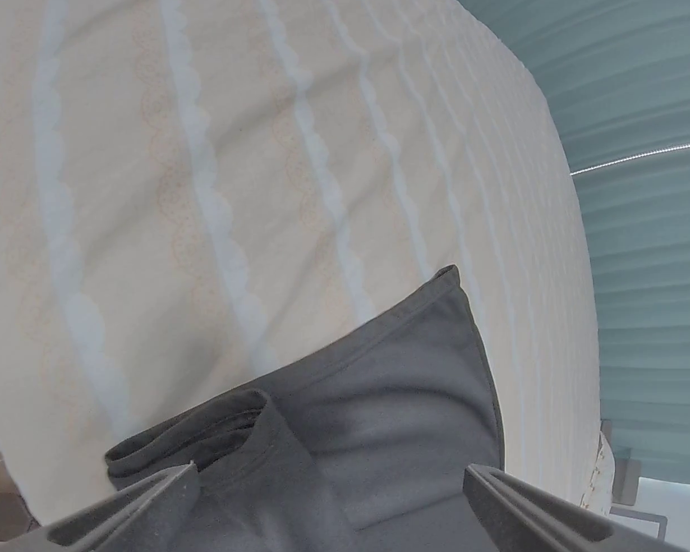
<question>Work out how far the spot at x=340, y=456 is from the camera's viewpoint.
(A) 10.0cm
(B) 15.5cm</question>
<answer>(B)</answer>
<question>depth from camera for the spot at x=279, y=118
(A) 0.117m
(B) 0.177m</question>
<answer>(B)</answer>
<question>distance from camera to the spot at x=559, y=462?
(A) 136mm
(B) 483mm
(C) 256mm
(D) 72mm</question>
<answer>(B)</answer>
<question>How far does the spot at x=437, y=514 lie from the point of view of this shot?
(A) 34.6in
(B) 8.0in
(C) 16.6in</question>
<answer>(B)</answer>
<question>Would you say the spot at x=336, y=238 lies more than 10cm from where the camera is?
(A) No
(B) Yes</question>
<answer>(B)</answer>
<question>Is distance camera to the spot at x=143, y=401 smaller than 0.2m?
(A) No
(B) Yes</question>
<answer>(B)</answer>
